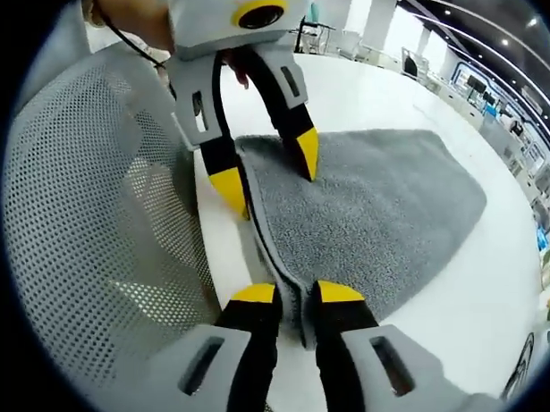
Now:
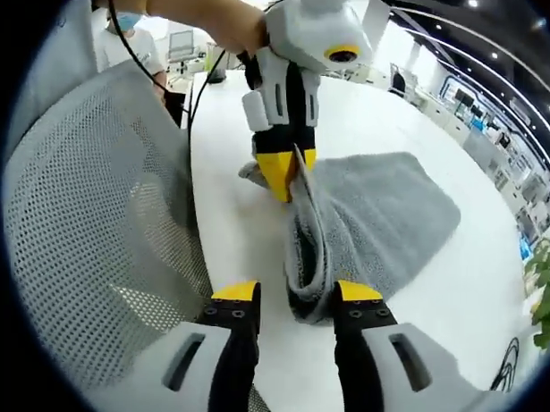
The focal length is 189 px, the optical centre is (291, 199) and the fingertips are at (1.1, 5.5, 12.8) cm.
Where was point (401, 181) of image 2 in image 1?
[426, 160]
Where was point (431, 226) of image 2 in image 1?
[459, 209]
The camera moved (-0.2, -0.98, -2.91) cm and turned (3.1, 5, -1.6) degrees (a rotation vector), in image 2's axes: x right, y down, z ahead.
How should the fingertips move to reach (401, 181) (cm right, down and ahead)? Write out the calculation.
Same point in image 1: (426, 160)
Lens distortion: too large to triangulate
Depth ≈ 25.8 cm
Right of the camera ≈ 17.0 cm
Down from the camera ≈ -2.7 cm
From the fingertips = (right, down, depth) − fingertips = (17.0, -2.7, 25.8) − (1.1, 5.5, 12.8) = (15.9, -8.2, 13.0) cm
Between the fingers? no
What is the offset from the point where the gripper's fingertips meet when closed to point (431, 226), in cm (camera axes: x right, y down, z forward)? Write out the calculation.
Same point in image 1: (459, 209)
Lens distortion: too large to triangulate
Depth ≈ 22.1 cm
Right of the camera ≈ 20.7 cm
Down from the camera ≈ 4.0 cm
From the fingertips = (right, down, depth) − fingertips = (20.7, 4.0, 22.1) − (1.1, 5.5, 12.8) = (19.6, -1.5, 9.3) cm
Between the fingers? no
